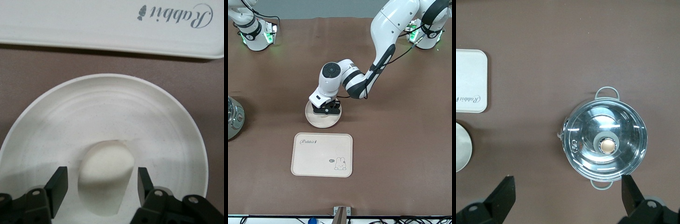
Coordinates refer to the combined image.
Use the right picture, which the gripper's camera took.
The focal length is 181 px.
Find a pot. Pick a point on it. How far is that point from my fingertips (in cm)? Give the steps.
Where the fingertips would meet: at (568, 178), depth ≈ 16.4 cm
Pot: at (606, 142), depth ≈ 46.8 cm
Forward = object depth - fingertip depth = 46.8 - 16.4 = 30.4 cm
Right of the fingertips ≈ 8.0 cm
Down from the fingertips ≈ 1.7 cm
Straight-line distance = √(forward² + right² + down²) = √(30.4² + 8.0² + 1.7²) = 31.5 cm
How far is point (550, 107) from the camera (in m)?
0.640
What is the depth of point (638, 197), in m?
0.114
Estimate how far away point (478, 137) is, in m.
0.651
